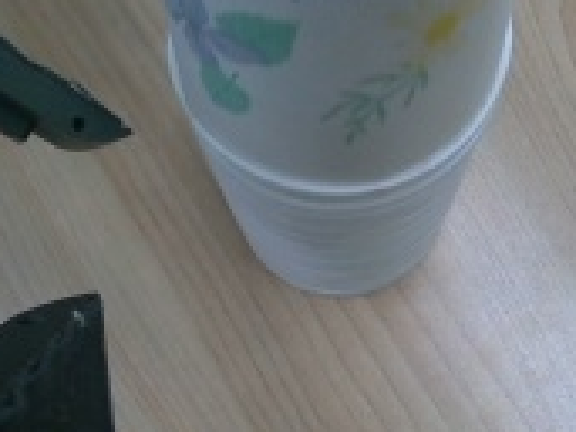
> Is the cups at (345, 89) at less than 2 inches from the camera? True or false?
false
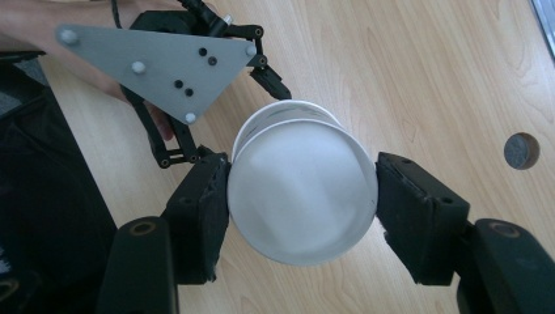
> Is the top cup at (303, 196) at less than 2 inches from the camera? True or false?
false
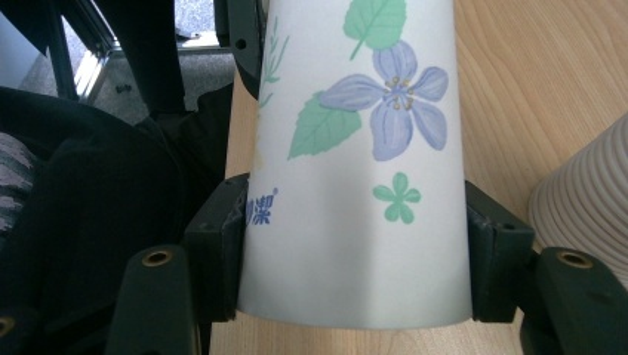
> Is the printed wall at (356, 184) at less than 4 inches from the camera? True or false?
true
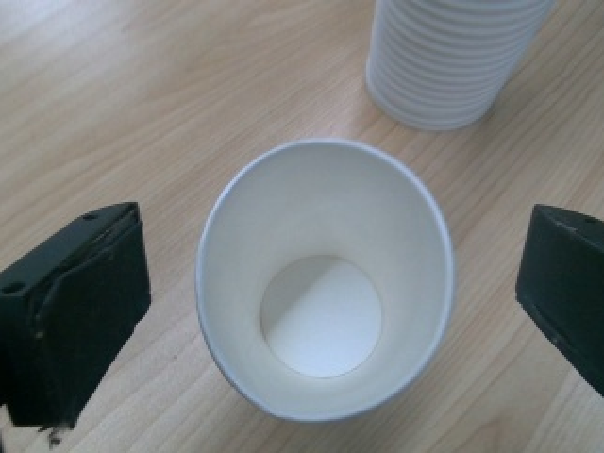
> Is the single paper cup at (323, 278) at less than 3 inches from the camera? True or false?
false
